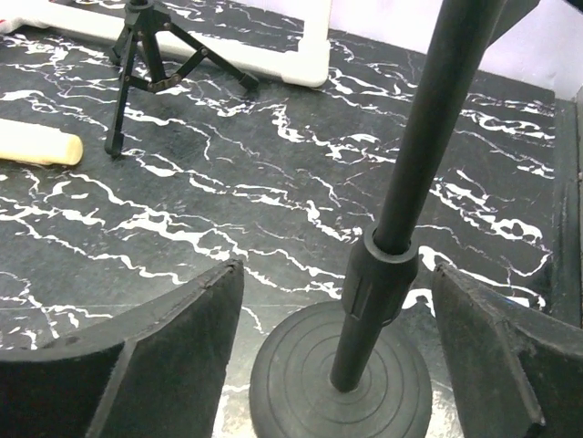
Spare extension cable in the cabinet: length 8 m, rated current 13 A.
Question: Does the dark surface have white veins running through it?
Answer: Yes, it has a white marble-like veining all over.

Question: Is the separation between the black stand at (416, 155) and the tool tip below 0.2 m? Answer yes or no.
Answer: yes

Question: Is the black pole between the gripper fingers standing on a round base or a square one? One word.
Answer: Round

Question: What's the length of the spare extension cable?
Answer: 8 m

Question: Looking at this frame, how far are the fingertips from the point at (18, 141)?
Answer: approximately 0.319 m

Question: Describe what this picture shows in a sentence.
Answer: Two dark gripper fingers sit either side of a black pole on a round base, with a small black tripod, white pipe and a pale yellow cylinder on a black marble-patterned surface behind.

